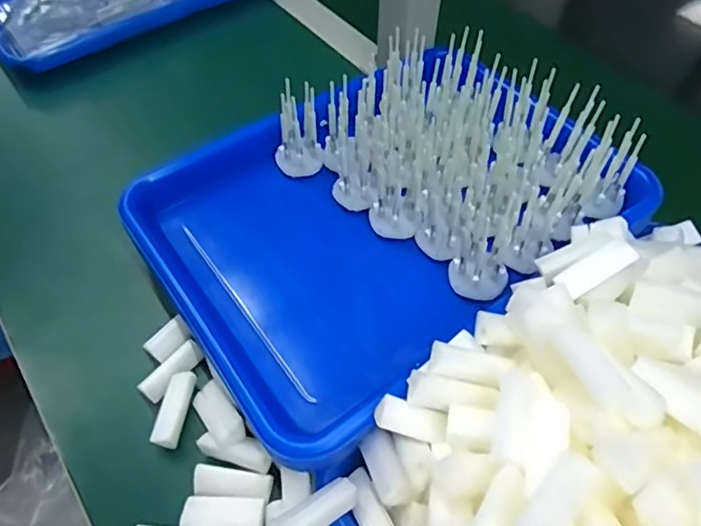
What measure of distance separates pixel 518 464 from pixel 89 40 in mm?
585

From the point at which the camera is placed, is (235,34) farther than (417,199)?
Yes

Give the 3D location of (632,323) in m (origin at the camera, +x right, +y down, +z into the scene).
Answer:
(0.152, 0.032, 0.292)

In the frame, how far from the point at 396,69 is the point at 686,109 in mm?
1179

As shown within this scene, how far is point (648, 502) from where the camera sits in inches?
8.79

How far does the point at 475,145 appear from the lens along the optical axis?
43.0cm

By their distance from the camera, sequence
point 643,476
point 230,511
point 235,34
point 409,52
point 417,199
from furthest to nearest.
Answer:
point 235,34 > point 409,52 > point 417,199 > point 230,511 > point 643,476

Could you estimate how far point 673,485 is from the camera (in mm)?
227

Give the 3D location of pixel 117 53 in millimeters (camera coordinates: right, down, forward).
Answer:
(-257, -231, 597)

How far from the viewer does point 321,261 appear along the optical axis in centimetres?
41.3

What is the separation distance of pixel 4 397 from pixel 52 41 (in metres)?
0.865

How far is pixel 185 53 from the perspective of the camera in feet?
1.999

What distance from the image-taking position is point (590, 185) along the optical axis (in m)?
0.374

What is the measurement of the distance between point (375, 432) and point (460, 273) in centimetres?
12.4

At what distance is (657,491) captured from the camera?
0.742ft

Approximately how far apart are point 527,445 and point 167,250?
279 mm

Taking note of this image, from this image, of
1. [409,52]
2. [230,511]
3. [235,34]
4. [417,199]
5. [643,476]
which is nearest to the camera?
[643,476]

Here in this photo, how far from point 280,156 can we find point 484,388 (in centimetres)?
25.1

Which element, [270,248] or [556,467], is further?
[270,248]

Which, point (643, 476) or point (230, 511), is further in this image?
point (230, 511)

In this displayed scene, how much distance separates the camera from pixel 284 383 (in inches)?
13.06

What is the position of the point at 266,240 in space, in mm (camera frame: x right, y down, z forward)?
(-64, -17, 415)

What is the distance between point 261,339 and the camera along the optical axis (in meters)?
0.346
